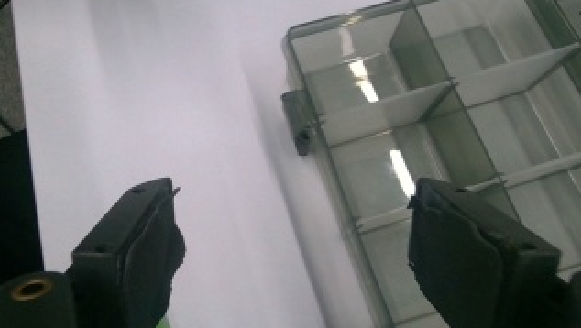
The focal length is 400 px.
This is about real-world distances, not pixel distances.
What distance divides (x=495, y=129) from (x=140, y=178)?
195 millimetres

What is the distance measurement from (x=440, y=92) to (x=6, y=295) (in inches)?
7.27

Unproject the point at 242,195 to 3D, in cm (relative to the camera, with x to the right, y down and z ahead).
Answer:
(-2.6, 1.7, 20.9)

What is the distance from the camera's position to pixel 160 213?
3.24 inches

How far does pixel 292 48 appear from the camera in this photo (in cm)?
19.0

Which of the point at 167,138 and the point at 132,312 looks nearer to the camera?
the point at 132,312

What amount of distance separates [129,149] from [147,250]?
0.508ft

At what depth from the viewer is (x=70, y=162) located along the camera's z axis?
210 mm

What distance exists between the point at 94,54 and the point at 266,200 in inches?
5.39

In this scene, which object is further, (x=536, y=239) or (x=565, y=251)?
(x=565, y=251)

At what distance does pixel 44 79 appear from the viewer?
0.225 metres

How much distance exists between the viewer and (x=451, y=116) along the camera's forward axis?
19.5 centimetres

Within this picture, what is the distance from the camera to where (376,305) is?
16.3 centimetres

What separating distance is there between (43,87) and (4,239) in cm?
13.4

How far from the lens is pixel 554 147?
0.740ft

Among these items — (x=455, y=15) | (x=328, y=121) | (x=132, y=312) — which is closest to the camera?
(x=132, y=312)

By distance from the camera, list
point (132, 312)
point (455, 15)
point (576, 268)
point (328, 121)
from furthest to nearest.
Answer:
point (455, 15)
point (576, 268)
point (328, 121)
point (132, 312)

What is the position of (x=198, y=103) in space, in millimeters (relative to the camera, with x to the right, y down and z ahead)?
(-52, -34, 225)

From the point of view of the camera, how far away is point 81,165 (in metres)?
0.210

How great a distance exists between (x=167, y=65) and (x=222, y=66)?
33 millimetres

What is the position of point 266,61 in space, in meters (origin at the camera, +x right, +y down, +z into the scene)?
(-0.014, -0.060, 0.235)

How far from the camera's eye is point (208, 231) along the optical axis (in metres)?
0.202

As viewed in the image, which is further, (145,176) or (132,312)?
(145,176)
